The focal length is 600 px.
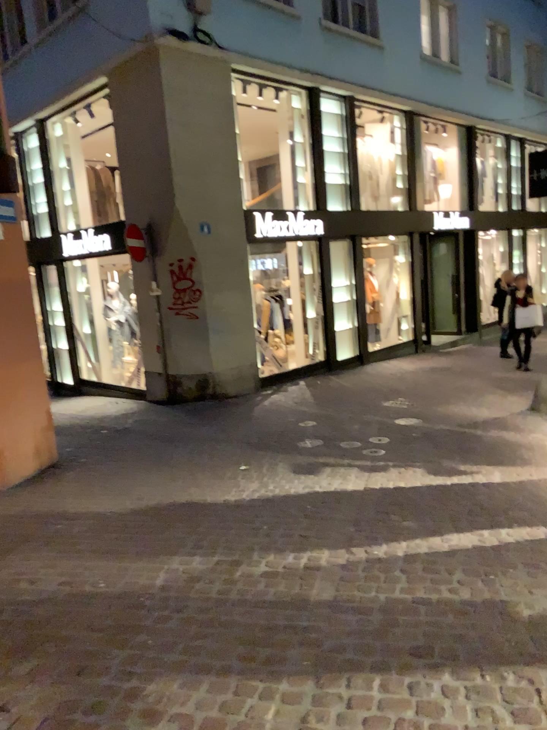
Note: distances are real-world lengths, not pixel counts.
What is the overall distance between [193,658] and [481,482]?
8.99ft

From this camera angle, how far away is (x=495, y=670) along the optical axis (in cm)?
227

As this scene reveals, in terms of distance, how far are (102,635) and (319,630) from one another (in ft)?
3.20

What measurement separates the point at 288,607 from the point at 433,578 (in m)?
0.75

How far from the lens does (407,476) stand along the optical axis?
473 centimetres

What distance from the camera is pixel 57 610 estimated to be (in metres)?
2.97

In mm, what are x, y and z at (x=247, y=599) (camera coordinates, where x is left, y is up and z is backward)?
(120, -1192, -2971)

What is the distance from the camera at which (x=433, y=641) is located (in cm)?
249

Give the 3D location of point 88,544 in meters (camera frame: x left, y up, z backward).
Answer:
(1.15, -1.17, -3.77)

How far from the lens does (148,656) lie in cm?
254

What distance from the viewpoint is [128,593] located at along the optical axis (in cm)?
311

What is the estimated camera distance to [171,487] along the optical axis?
480 centimetres

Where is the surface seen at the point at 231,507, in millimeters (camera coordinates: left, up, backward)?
(297, -1077, -4312)

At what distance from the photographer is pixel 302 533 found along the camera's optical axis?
12.4 feet

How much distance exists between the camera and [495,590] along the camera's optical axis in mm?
2857
